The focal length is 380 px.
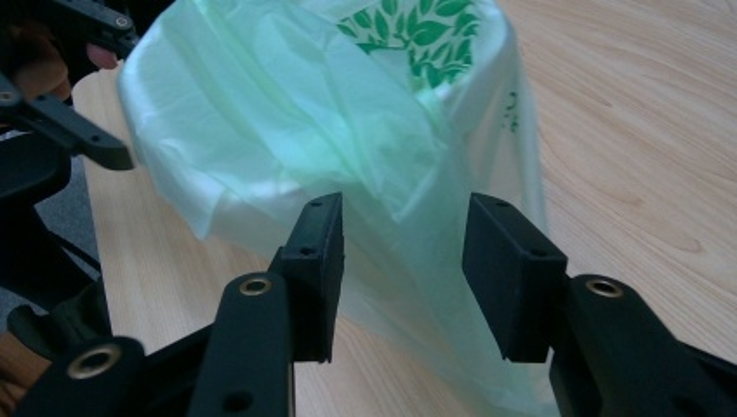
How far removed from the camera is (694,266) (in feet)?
0.74

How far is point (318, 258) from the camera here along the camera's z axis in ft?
0.24

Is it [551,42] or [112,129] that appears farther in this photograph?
[112,129]

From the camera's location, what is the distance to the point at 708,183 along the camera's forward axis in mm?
252

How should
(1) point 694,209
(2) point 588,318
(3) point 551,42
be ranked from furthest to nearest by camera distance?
1. (3) point 551,42
2. (1) point 694,209
3. (2) point 588,318

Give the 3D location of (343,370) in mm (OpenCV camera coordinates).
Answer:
(-14, 97, 225)

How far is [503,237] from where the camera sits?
0.269ft

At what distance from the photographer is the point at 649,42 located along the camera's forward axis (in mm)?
332

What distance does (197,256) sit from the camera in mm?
286

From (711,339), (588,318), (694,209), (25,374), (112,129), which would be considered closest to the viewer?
(588,318)

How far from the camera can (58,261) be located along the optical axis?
452mm

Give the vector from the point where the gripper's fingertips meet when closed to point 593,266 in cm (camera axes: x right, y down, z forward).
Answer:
(13.3, 2.8, 12.2)

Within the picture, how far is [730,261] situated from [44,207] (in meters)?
1.65

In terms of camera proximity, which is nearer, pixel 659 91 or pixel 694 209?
pixel 694 209

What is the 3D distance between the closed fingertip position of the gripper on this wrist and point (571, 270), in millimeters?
174

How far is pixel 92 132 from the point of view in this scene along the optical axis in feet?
0.53

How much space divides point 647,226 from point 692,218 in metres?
0.03

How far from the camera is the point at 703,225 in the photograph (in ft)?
0.78

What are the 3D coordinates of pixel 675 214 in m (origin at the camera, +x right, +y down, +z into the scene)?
(0.201, 0.003, 0.244)

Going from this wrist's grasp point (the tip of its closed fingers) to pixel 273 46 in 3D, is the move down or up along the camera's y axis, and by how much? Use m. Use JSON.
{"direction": "up", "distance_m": 0.072}

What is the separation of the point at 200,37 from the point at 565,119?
272 mm

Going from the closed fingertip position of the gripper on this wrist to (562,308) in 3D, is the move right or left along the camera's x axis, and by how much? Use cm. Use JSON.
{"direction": "right", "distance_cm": 2.8}

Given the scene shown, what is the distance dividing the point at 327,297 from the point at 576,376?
4.7 cm

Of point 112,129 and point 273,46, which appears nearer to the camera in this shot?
point 273,46

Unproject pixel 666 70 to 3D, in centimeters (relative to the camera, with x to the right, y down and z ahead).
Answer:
(24.9, -11.6, 31.1)

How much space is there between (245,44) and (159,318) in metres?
0.21

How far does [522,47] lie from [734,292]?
0.25 meters
